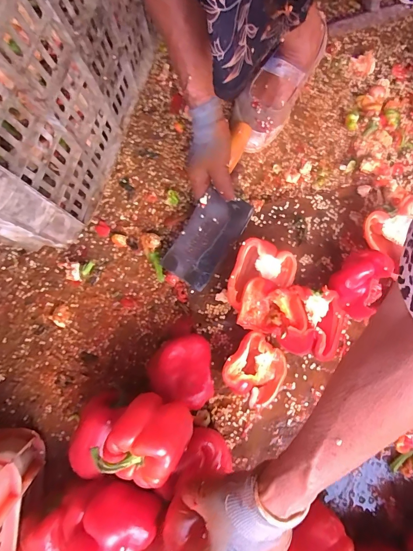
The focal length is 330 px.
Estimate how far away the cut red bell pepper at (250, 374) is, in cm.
46.5
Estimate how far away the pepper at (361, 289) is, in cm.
47.7
